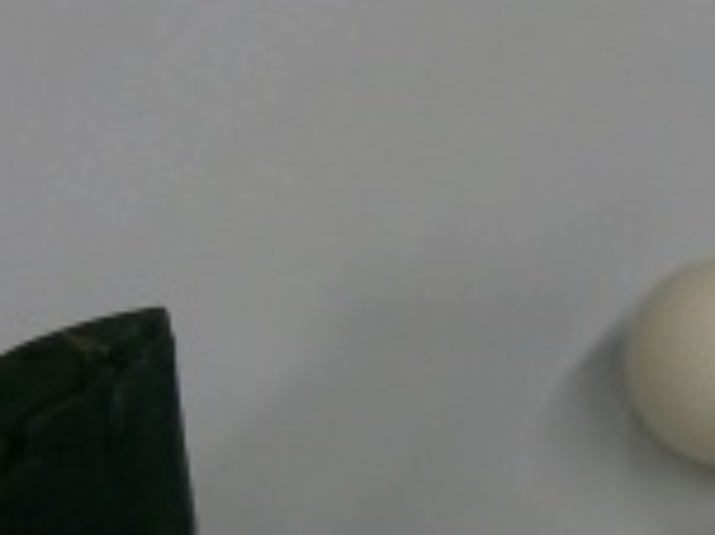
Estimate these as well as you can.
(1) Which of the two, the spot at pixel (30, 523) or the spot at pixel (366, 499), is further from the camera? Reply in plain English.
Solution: The spot at pixel (366, 499), by depth.
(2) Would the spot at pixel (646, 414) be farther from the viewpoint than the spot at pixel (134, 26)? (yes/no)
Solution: No.
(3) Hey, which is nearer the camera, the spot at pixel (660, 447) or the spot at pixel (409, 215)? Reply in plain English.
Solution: The spot at pixel (660, 447) is closer.
